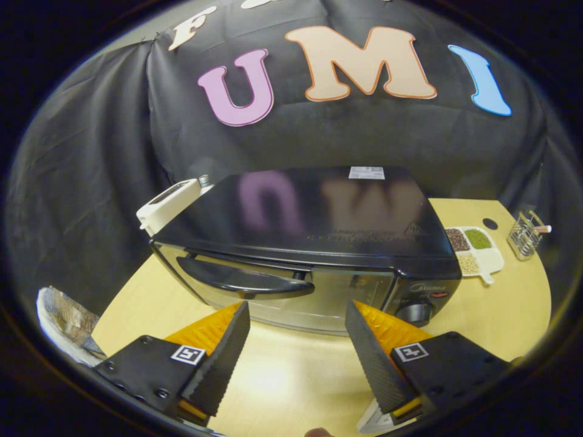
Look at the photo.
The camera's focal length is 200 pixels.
Which one is closer up, the spot at [452, 138] or the spot at [132, 206]? The spot at [452, 138]
Which one's further back, the spot at [303, 246] or the spot at [159, 137]? The spot at [159, 137]
What's the spatial distance between the spot at [320, 275] and the spot at [303, 246] (centimeters)? 2.9 cm
What's the camera depth reading for the spot at [247, 291] (centimeters)? 13.7 cm
